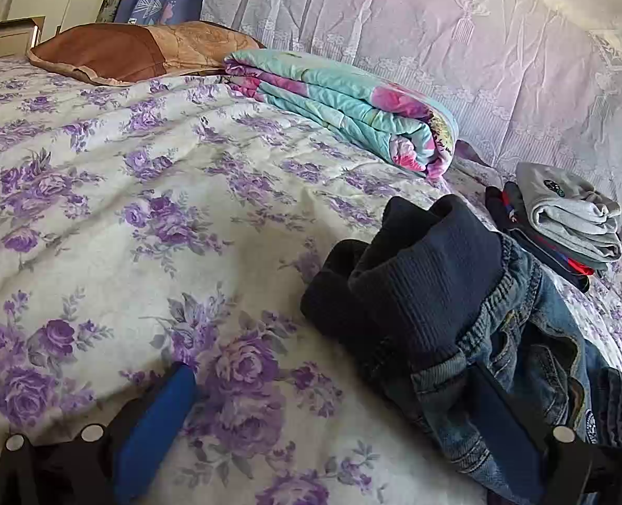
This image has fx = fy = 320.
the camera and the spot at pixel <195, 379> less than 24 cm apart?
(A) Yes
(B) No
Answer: (A) Yes
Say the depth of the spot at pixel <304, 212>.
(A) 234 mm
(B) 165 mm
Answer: (A) 234 mm
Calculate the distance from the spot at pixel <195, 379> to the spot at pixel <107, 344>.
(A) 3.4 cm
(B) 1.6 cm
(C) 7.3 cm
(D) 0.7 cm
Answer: (A) 3.4 cm
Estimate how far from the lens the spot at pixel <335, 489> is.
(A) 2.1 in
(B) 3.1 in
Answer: (B) 3.1 in
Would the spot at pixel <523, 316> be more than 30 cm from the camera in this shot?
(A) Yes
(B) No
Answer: (B) No
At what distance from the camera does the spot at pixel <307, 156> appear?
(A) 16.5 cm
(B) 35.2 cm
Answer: (B) 35.2 cm
